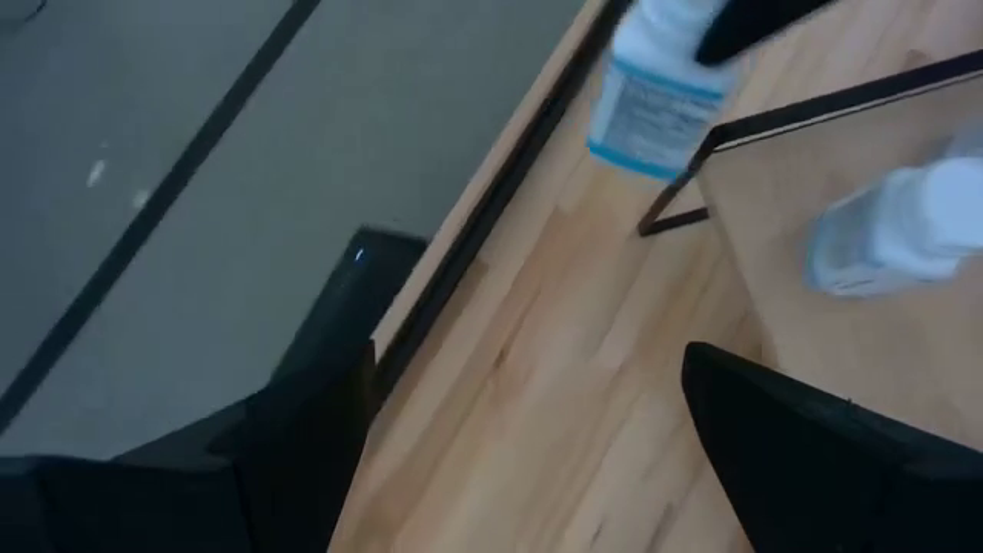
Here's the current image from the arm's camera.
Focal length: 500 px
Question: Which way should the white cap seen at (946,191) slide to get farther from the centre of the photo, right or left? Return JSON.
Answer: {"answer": "right"}

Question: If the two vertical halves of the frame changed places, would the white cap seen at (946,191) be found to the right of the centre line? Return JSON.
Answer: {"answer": "no"}

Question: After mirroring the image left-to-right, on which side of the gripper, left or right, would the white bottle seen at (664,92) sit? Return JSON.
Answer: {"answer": "left"}

